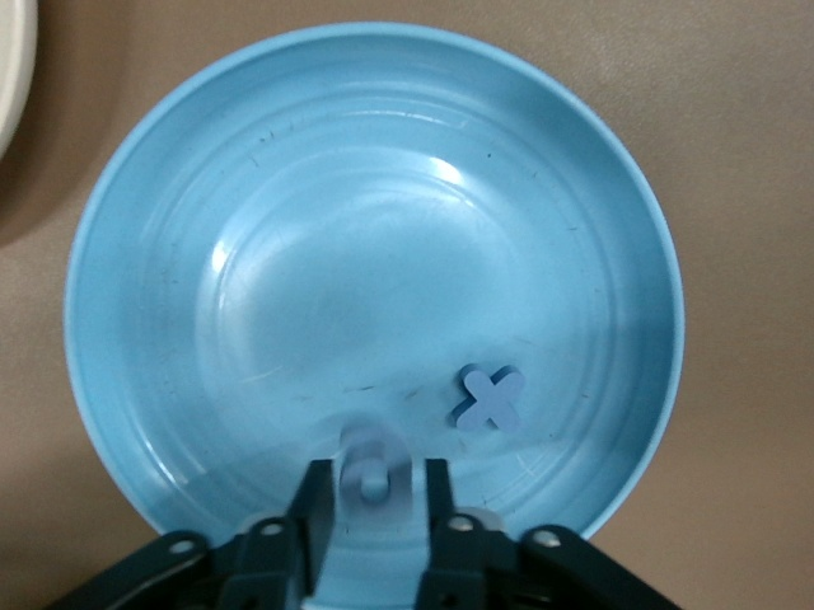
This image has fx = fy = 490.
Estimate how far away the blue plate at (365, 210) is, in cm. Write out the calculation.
Physical span ~ 19.0 cm
Opposite edges: (68, 287), (678, 274)
Span in the image = sqrt((678 - 68)**2 + (287 - 274)**2) = 610 px
Distance from the camera = focal length * physical span / span in the image = 490 * 19.0 / 610 = 15.3 cm
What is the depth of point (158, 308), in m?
0.169
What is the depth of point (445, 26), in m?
0.162
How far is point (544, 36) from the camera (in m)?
0.163
